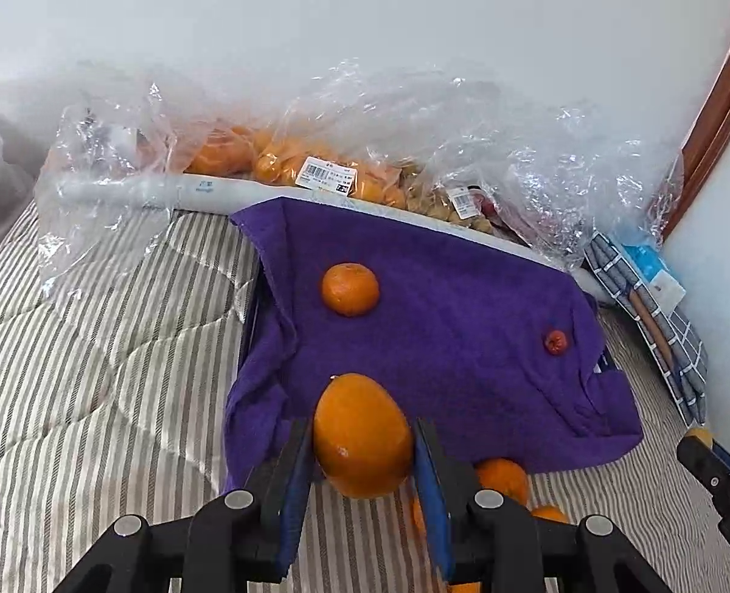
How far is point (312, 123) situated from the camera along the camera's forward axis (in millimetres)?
381

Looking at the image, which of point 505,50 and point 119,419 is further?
point 505,50

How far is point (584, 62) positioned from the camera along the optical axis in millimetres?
387

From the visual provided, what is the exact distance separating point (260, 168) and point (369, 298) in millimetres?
208

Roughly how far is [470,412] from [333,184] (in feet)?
0.852

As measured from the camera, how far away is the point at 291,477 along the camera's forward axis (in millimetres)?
82

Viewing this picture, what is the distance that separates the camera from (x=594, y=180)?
0.355 metres

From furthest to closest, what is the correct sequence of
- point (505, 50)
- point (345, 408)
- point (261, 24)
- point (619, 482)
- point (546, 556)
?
point (505, 50) > point (261, 24) > point (619, 482) > point (345, 408) > point (546, 556)

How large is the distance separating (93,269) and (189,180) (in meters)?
0.116

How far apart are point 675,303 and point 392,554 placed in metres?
0.550

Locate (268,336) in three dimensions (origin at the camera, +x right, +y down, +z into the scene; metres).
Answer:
(-0.058, 0.024, 0.221)

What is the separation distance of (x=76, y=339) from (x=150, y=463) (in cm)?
10.8

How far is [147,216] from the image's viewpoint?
0.979 ft

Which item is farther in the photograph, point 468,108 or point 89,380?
point 468,108

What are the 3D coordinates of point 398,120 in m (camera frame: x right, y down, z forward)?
(0.039, -0.206, 0.402)

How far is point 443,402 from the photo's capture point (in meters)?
0.250

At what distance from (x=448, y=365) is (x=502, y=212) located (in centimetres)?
20.8

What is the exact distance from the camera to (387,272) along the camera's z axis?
324 millimetres

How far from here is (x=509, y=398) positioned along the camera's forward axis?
0.883 feet

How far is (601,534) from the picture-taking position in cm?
5.5

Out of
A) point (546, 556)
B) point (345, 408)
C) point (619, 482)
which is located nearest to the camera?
point (546, 556)

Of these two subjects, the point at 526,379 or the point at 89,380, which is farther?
the point at 526,379

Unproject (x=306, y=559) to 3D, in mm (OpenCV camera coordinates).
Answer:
(-30, 135, 158)
